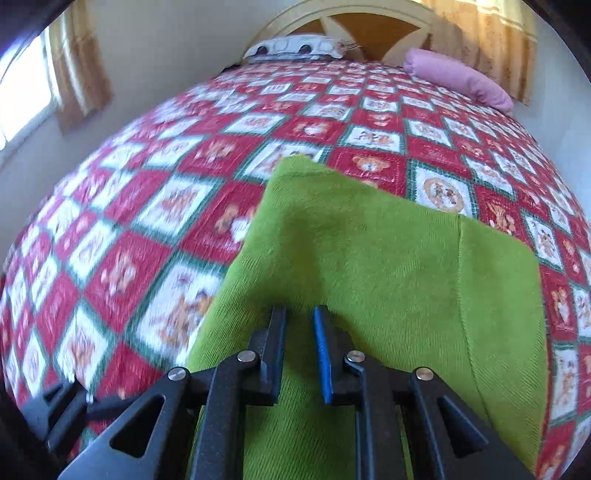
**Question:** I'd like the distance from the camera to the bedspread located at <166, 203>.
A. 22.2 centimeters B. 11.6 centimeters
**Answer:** A

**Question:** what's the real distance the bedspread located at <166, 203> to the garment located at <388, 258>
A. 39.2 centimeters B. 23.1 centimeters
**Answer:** B

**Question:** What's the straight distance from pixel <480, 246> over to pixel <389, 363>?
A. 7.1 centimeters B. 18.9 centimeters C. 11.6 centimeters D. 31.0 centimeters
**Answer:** C

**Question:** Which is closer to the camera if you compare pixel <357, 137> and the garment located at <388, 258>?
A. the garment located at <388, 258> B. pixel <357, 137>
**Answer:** A

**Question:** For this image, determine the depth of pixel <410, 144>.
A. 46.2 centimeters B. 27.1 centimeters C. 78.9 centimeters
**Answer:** B

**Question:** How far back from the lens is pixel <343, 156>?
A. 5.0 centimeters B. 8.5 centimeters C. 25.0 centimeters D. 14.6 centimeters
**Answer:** C

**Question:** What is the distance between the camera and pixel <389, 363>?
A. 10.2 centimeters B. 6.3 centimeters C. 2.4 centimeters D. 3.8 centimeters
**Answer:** A

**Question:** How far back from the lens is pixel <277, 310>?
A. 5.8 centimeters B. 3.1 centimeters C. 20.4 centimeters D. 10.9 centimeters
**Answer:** D

